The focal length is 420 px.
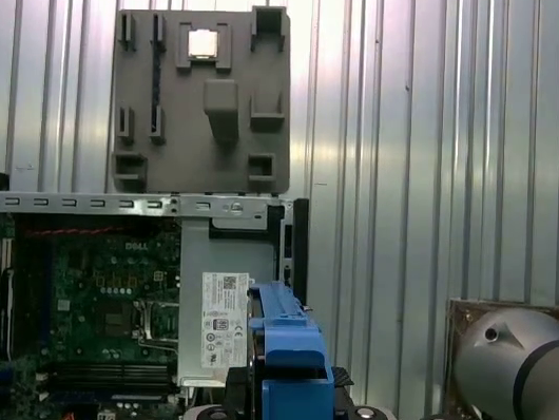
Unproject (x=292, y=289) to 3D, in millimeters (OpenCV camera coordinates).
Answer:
(10, 63, 330)

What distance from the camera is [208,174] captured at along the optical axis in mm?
496

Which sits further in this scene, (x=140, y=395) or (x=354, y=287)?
(x=354, y=287)

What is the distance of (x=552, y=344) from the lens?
16.64 inches

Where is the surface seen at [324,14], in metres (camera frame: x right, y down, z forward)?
(0.055, -0.242, 0.529)

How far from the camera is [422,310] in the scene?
20.29 inches

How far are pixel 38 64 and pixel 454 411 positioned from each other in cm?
65.1

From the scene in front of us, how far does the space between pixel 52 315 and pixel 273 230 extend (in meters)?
0.300

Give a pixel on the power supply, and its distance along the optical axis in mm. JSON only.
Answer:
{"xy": [225, 321], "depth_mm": 336}

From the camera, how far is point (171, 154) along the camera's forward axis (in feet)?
1.617

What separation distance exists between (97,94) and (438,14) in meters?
0.434

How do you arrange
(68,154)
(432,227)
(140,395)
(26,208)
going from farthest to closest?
(432,227) → (68,154) → (140,395) → (26,208)

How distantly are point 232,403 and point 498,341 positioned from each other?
434 millimetres

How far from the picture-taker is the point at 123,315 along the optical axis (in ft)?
1.516

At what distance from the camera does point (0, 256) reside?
45.3cm

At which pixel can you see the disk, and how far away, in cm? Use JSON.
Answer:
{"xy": [293, 374], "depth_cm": 12.3}

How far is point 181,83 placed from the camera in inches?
19.60

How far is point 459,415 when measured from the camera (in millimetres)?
502

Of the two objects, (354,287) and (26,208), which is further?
(354,287)
